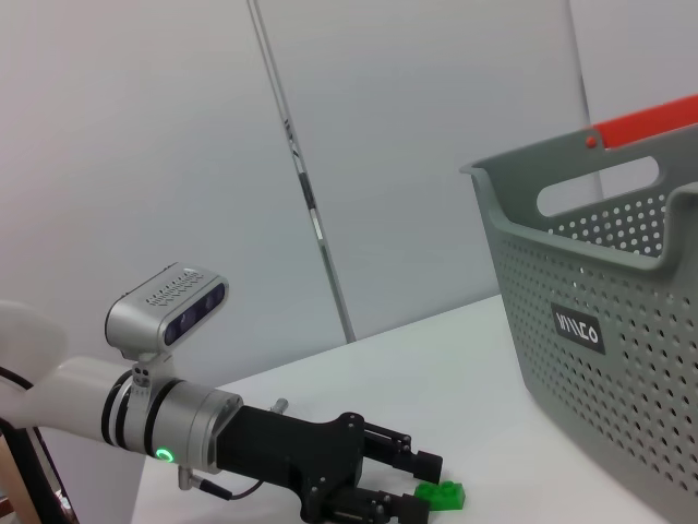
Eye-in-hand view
From the lens, the green block @ x=441, y=496 is about 43 cm away.
Seen from the camera, the spot at pixel x=252, y=79 lies at a depth of 73 cm.
A straight line from the green block @ x=441, y=496 to the spot at pixel x=155, y=499 would be 26 cm long.
The distance between the lens and the spot at pixel x=155, y=499 is 56 cm.
The scene depth at the spot at pixel x=635, y=508 is 39 cm.
The estimated depth of the spot at pixel x=601, y=330 from the camera is 36 cm.
Measured from the camera, the farther of the spot at pixel x=183, y=204 and the spot at pixel x=624, y=442 is the spot at pixel x=183, y=204.
From the viewpoint of this photo, the spot at pixel x=333, y=70 is 75 cm away.
